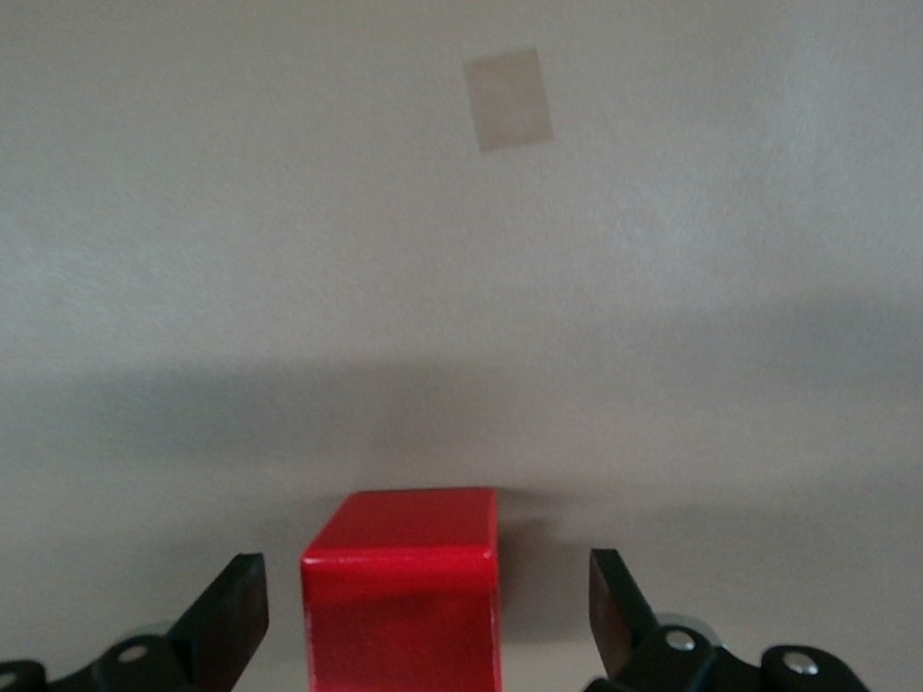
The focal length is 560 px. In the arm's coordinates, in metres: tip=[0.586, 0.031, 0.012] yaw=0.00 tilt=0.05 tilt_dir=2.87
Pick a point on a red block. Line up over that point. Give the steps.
Red block: at (403, 588)
Spot straight below the gripper: (431, 563)
Gap right in the picture ≈ -0.004 m
Gap up in the picture ≈ 0.006 m, ignoring height (the point only appears below the landing spot because of the viewpoint)
Picture right, in the arm's axes = (cos(yaw), sin(yaw)) = (cos(0.00), sin(0.00)) = (1.000, 0.000)
Picture up, in the arm's axes = (-sin(yaw), cos(yaw)) = (0.000, 1.000)
Move = gap right × picture right + gap up × picture up = -0.004 × (1.000, 0.000) + 0.006 × (0.000, 1.000) = (-0.004, 0.006) m
Goal = tip + move = (0.586, 0.031) + (-0.004, 0.006) = (0.582, 0.037) m
Distance to move = √((-0.004)² + 0.006²) = 0.007 m
Lined up before the move (within 0.02 m)? 0.007 < 0.02, so yes
